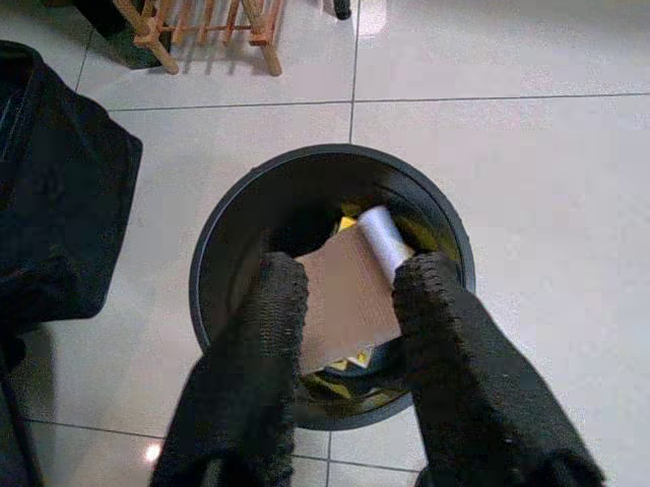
black rubbish bin pixel: (218, 237)
the point at (115, 153) range from camera: 606 millimeters.
